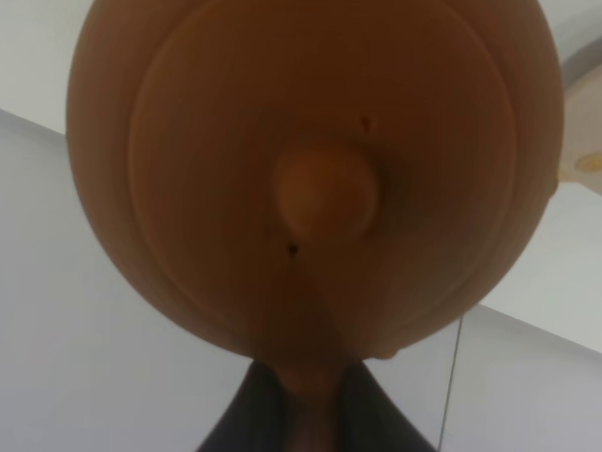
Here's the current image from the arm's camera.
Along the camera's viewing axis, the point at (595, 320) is 0.374 meters out.
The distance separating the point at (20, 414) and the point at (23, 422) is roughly 0.005 meters.
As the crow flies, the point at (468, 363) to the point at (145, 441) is 0.228 meters.
